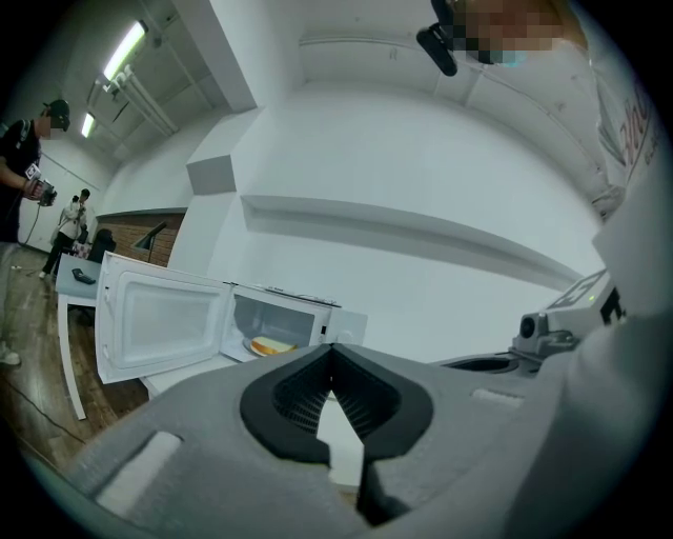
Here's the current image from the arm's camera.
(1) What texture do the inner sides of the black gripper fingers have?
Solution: Fine ridges
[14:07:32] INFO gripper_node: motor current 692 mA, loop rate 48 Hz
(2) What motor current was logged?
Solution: The logged motor current was 692 mA.
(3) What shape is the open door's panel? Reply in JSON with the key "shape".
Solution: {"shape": "rectangle"}
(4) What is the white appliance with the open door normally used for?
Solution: Heating food
(5) Does the spot at pixel <431, 214> or the food at <271, 346> sit farther from the camera?
Solution: spot at pixel <431, 214>
